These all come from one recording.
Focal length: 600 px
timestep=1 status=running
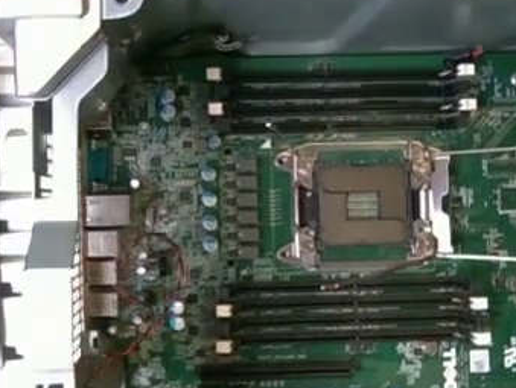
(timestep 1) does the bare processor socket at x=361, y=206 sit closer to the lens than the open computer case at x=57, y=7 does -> no
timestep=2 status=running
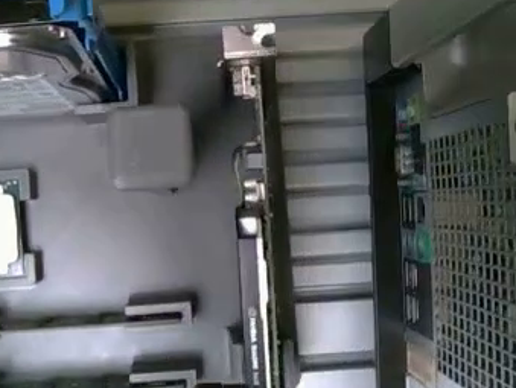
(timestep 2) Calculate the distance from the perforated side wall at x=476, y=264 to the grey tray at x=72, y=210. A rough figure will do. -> approx. 0.21 metres
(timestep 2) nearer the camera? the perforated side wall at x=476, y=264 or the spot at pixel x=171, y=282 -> the perforated side wall at x=476, y=264
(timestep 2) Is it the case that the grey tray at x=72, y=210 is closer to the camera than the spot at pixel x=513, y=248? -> no
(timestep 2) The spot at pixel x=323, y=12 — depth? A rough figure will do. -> approx. 0.36 metres
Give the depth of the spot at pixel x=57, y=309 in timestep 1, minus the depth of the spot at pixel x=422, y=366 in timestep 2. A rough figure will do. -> -0.12 metres
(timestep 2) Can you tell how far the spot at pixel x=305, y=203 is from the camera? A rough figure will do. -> approx. 0.36 metres
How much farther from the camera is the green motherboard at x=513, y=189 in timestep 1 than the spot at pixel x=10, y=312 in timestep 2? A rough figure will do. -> 0.06 metres
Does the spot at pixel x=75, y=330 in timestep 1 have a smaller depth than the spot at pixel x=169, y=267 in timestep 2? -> yes
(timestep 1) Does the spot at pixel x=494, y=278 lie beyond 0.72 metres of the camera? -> no
